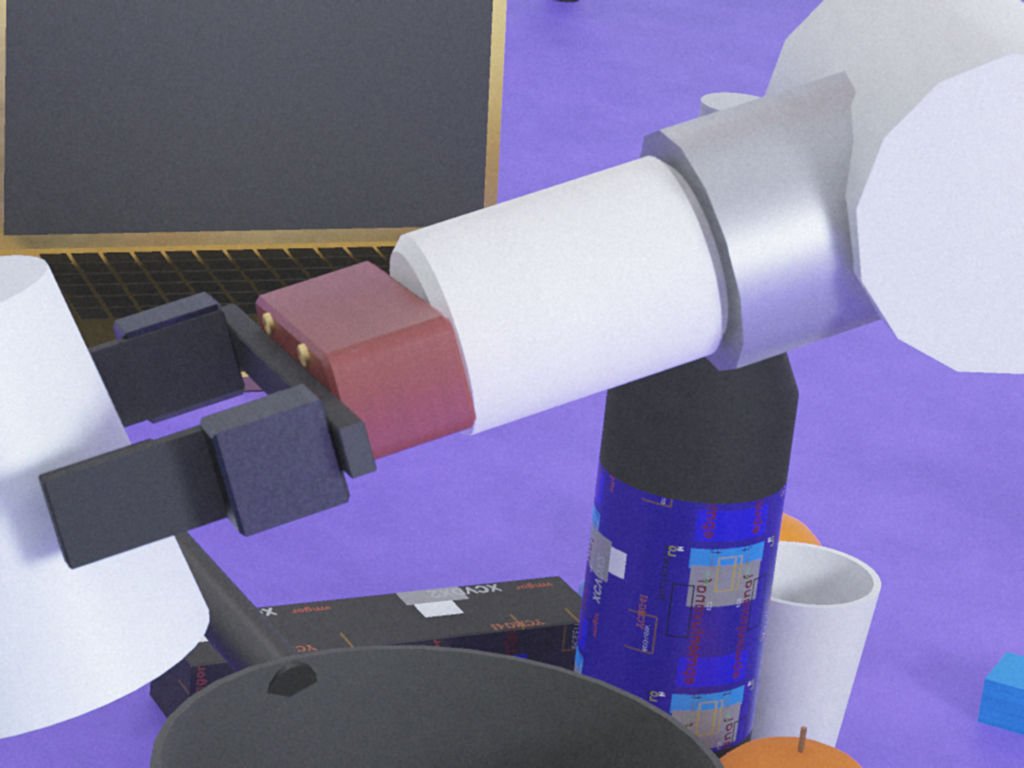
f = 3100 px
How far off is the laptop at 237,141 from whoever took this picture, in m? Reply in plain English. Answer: About 1.86 metres from the camera.
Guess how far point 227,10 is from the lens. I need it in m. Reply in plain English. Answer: Point 227,10 sits about 1.84 metres away.
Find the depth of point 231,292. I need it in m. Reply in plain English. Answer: 1.80 metres, roughly.
